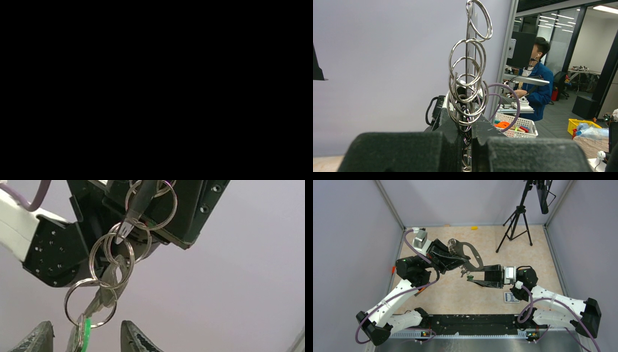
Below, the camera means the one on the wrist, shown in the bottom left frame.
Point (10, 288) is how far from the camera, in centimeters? about 69.8 centimeters
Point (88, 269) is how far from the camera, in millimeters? about 296 millimeters
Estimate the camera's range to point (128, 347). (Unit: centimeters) about 11.5 centimeters
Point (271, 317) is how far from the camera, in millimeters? about 871 millimeters
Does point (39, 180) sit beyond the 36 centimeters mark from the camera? yes
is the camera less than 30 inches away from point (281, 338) no
